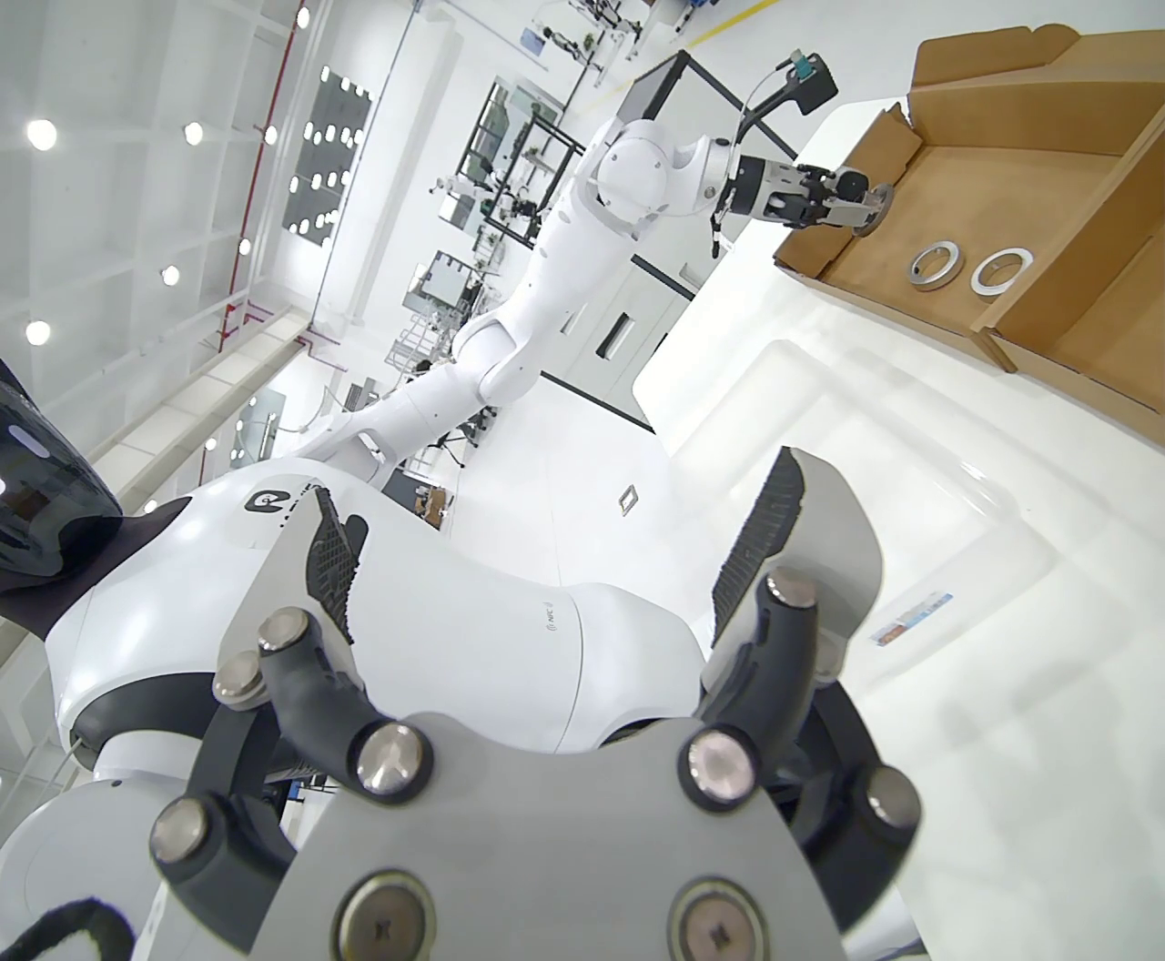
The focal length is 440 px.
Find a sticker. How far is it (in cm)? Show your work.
Position in the image: (920, 612)
Edge pixels: (876, 643), (947, 592)
Span in the image = √((947 - 876)² + (643 - 592)²) = 87 px
Real span ≈ 6.9 cm
Distance from the camera = focal length · real span / span in the image = 440 · 6.9 / 87 = 34.9 cm
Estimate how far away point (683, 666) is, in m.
0.504
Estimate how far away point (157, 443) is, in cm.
414.5
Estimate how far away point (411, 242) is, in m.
4.861
